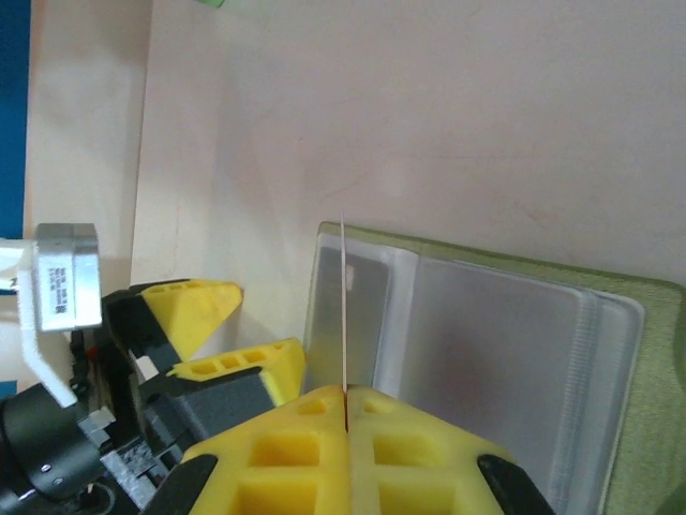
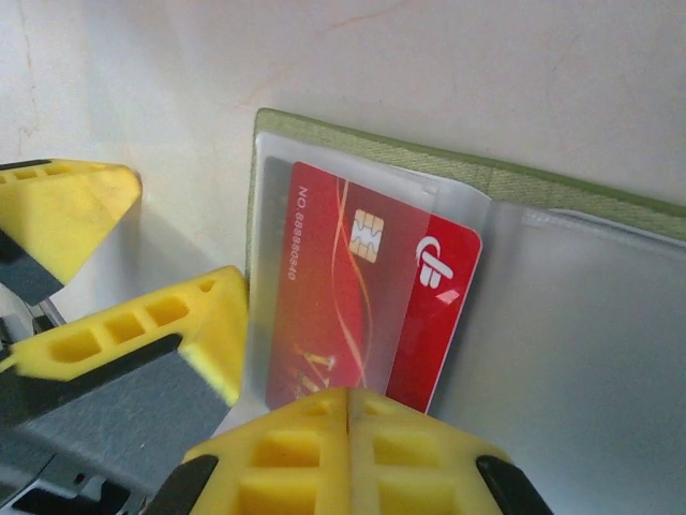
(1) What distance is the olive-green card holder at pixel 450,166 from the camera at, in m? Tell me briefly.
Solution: Approximately 0.093 metres.
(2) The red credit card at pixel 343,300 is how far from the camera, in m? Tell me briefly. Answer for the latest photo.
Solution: Looks like 0.117 metres.
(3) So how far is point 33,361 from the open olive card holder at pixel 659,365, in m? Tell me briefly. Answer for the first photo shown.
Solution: Around 0.220 metres, point to point.
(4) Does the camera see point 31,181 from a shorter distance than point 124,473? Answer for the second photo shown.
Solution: no
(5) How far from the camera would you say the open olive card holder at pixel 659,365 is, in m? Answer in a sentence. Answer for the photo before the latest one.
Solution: The camera is 0.104 metres from the open olive card holder at pixel 659,365.
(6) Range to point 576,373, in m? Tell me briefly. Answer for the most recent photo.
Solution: Somewhere near 0.084 metres.
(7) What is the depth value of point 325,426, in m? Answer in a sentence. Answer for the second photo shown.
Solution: I'd say 0.073 metres.
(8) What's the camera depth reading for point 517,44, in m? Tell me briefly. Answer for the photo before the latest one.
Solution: 0.138 metres.
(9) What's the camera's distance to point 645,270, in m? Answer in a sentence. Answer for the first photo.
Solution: Its depth is about 0.108 metres.
